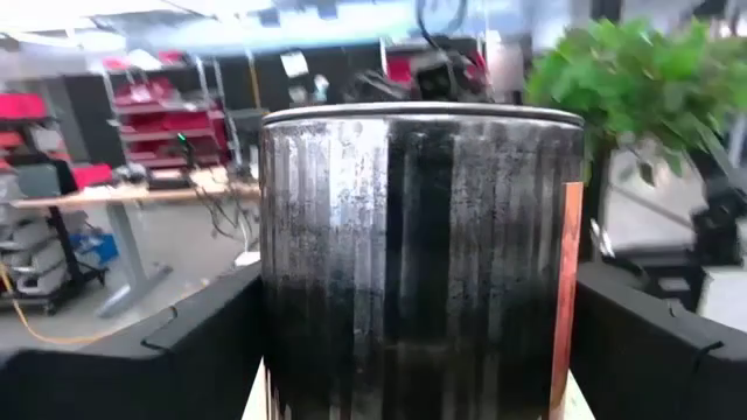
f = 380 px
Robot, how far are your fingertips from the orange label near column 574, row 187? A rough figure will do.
Approximately 5cm.

